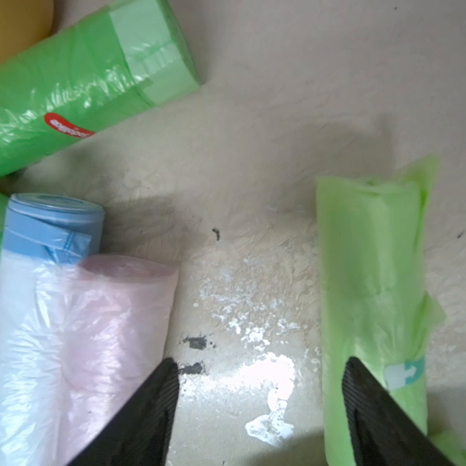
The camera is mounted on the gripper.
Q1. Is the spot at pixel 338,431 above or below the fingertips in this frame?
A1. Below

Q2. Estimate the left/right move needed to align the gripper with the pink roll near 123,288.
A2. Left 0.066 meters

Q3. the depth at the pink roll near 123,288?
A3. 0.124 meters

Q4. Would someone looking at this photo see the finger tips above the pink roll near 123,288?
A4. No

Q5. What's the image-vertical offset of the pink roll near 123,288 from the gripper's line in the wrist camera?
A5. Up 0.009 meters

